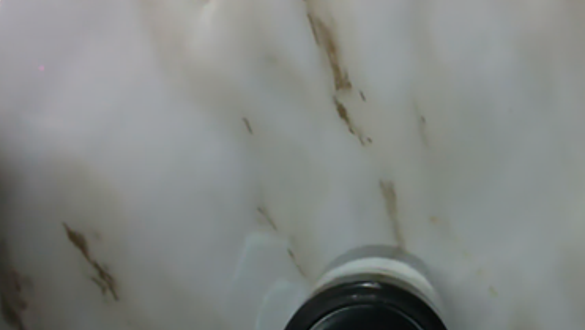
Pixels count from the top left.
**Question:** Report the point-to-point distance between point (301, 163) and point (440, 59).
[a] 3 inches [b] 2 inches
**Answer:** a

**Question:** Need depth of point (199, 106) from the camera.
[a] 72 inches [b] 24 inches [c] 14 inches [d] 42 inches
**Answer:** c

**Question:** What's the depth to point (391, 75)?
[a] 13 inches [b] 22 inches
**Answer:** a

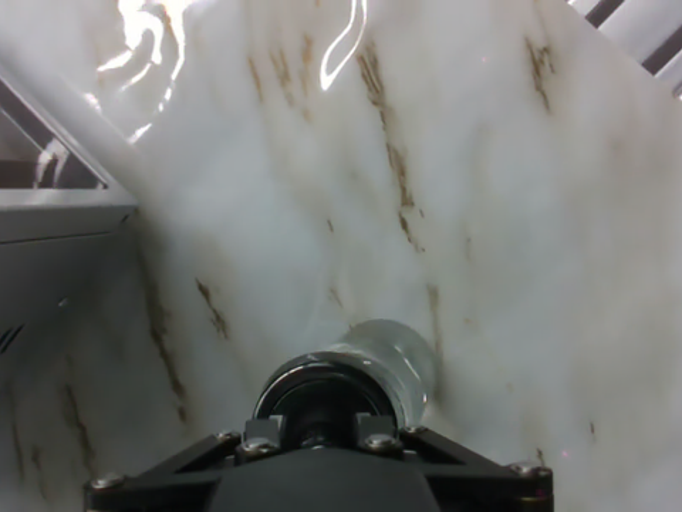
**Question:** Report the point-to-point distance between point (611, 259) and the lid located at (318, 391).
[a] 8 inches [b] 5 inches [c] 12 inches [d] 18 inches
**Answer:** a

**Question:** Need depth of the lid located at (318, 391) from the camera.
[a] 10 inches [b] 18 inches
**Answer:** a

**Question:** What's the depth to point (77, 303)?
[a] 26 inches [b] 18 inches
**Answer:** b

